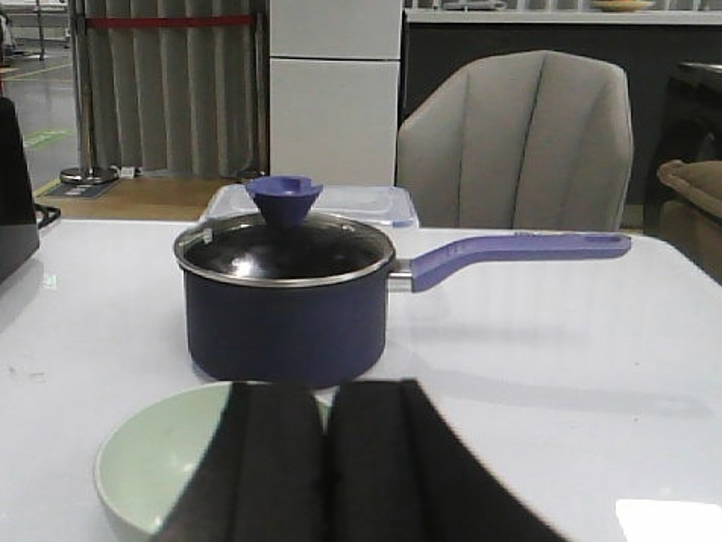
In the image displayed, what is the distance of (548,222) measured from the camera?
1627 mm

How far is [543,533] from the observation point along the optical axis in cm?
8.3

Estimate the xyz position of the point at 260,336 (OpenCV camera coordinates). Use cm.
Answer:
(-7.2, 4.6, 52.9)

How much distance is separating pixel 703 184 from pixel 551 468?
1.358 metres

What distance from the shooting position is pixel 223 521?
83 mm

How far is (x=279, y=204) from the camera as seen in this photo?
1.851 feet

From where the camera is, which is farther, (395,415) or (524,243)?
(524,243)

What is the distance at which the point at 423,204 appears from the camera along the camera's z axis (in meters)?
1.708

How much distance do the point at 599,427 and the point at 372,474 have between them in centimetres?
47.2

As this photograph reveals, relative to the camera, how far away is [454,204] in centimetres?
173.8

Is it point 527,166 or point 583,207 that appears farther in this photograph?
point 527,166

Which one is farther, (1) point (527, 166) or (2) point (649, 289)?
(1) point (527, 166)

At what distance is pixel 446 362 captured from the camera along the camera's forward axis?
24.08 inches

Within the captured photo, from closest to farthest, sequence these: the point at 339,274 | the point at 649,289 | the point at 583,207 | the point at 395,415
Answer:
the point at 395,415
the point at 339,274
the point at 649,289
the point at 583,207

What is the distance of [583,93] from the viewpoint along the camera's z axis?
5.102 ft

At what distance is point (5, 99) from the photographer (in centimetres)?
72.8

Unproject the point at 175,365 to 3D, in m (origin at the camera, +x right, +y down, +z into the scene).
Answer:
(-0.148, 0.075, 0.589)

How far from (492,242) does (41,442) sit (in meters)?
0.353

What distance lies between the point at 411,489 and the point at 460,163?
166.5 cm

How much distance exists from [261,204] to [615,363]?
1.019 feet

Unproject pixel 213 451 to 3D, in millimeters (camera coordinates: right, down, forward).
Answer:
(-19, 23, 95)

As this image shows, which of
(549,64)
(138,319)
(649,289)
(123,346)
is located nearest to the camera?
(123,346)

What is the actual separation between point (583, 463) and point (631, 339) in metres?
0.209
